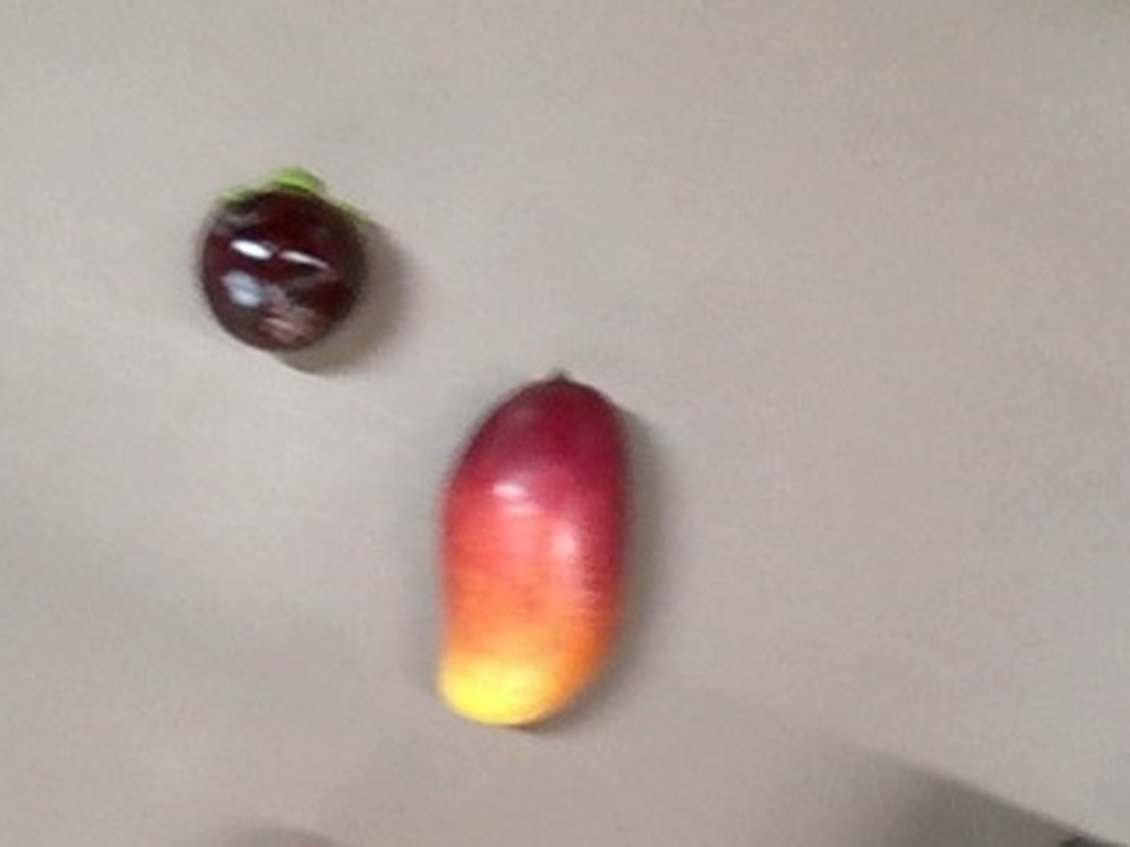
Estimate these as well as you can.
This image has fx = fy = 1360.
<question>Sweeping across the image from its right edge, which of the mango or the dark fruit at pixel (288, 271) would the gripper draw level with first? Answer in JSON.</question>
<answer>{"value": "the mango"}</answer>
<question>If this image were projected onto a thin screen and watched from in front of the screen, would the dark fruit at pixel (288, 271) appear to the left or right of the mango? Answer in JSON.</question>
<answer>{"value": "left"}</answer>
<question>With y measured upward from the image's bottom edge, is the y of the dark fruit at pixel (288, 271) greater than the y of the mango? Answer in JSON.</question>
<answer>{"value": "yes"}</answer>
